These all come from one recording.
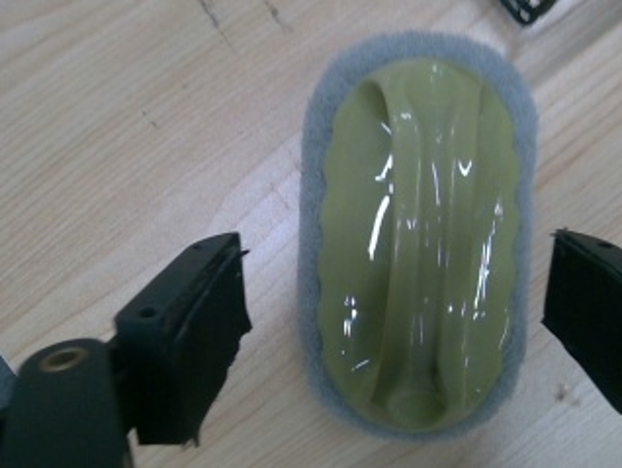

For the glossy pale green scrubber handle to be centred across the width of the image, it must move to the left.
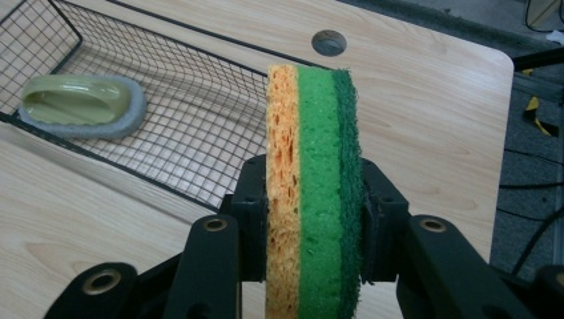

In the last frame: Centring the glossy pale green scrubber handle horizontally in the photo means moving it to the right.
